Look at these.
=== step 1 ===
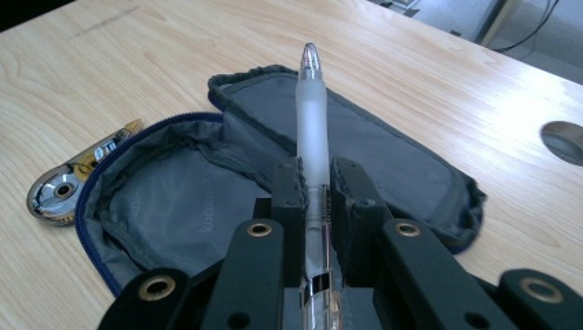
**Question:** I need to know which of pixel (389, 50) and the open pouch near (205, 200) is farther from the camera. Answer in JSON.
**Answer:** {"estimate": "pixel (389, 50)"}

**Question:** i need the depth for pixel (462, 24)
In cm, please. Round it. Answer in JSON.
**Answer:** {"estimate_cm": 144}

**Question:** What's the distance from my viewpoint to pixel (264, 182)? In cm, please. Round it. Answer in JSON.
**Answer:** {"estimate_cm": 22}

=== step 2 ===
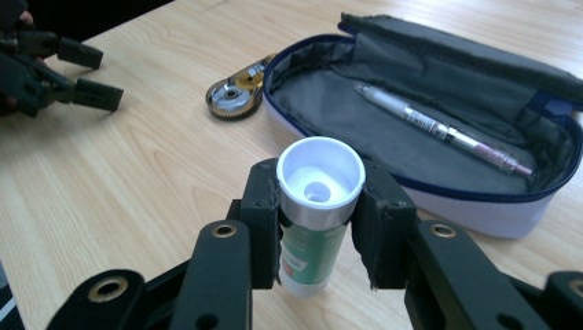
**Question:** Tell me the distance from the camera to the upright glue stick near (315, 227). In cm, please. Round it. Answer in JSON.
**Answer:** {"estimate_cm": 9}

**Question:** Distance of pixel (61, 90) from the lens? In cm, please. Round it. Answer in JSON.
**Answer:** {"estimate_cm": 25}

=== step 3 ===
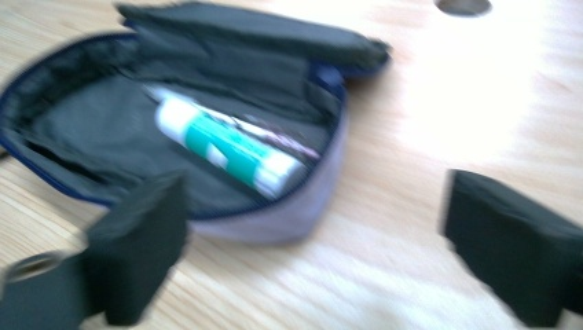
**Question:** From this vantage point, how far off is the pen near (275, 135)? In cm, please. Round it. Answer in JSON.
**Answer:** {"estimate_cm": 18}

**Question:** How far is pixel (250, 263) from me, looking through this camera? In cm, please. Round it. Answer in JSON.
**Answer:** {"estimate_cm": 16}

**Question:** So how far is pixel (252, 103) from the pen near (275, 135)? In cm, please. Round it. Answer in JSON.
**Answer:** {"estimate_cm": 4}

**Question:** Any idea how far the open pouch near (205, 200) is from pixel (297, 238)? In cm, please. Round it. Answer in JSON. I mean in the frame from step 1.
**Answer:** {"estimate_cm": 15}

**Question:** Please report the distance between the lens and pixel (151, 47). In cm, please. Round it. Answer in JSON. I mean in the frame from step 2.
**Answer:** {"estimate_cm": 37}

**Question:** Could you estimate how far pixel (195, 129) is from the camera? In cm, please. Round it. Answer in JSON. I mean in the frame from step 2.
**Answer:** {"estimate_cm": 27}

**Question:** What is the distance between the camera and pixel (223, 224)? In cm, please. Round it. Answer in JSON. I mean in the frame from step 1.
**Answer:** {"estimate_cm": 21}

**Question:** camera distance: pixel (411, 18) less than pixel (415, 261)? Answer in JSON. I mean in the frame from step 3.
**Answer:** {"estimate": false}

